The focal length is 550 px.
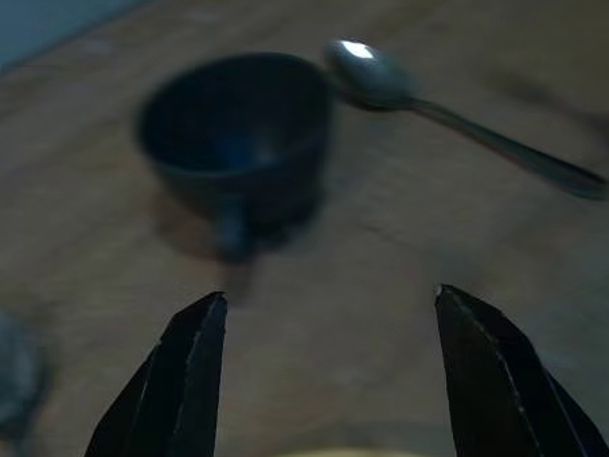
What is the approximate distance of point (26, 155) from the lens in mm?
354

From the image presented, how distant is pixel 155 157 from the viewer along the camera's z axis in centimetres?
24.5

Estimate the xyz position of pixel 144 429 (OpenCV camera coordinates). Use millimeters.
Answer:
(-21, 26, 69)

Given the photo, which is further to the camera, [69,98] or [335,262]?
[69,98]

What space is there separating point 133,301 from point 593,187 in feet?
0.770

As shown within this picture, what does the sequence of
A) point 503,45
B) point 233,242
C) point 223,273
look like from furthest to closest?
point 503,45 > point 223,273 > point 233,242

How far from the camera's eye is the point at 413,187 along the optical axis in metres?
0.288

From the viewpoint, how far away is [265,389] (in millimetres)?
219

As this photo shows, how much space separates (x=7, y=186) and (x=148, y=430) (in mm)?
317

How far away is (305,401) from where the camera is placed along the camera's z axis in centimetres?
21.3

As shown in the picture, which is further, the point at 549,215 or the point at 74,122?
the point at 74,122

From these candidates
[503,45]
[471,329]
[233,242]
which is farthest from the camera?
[503,45]

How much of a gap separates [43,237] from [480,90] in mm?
275

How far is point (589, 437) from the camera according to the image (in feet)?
0.233

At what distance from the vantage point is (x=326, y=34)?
0.413m

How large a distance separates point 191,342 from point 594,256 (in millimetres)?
218

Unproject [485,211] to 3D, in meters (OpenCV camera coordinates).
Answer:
(0.090, -0.008, 0.271)

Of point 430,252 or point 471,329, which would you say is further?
point 430,252

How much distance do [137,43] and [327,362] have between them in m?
0.337

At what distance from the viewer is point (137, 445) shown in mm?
67

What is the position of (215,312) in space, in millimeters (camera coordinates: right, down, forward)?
(-17, 16, 99)

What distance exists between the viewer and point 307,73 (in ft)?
0.868

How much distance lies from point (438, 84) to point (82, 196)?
23.3cm
